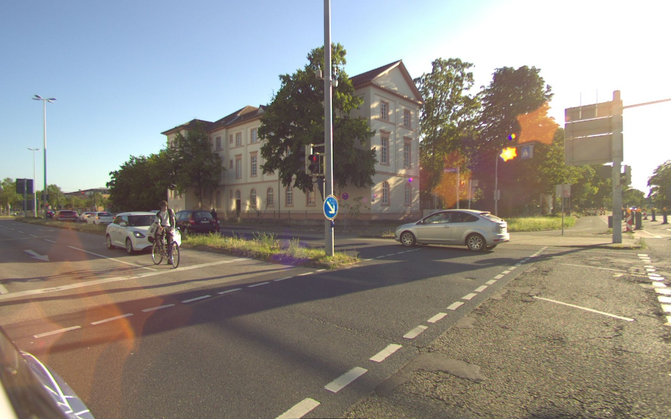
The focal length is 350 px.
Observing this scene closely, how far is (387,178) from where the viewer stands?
33.5 meters

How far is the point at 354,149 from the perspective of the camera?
2916cm

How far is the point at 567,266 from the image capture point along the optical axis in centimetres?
842

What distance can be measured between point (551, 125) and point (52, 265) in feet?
132

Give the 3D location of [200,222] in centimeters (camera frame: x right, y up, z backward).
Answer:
(-690, -77, -1857)

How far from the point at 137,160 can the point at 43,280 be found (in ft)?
227

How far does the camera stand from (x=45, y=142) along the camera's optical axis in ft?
134

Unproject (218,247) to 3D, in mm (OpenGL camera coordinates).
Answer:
(-4162, -1395, -12969)

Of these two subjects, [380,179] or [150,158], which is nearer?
[380,179]

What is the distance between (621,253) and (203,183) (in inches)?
1729

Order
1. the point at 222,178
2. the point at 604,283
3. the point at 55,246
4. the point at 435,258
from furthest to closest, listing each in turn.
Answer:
the point at 222,178
the point at 55,246
the point at 435,258
the point at 604,283

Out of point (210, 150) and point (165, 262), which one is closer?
point (165, 262)

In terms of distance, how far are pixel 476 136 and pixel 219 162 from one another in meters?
32.4

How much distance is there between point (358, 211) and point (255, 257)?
2234 centimetres

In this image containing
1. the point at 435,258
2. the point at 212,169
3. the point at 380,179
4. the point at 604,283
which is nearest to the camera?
the point at 604,283

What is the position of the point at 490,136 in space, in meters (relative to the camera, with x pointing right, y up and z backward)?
(17.53, 7.66, -38.09)

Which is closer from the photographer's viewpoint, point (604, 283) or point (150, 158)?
point (604, 283)

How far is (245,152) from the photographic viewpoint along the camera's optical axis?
45.4m

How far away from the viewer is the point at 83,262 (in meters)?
10.8

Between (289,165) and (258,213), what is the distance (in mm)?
12531

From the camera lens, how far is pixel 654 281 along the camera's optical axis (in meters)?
6.69

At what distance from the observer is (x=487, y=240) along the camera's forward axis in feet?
39.6

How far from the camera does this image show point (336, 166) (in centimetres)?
3088
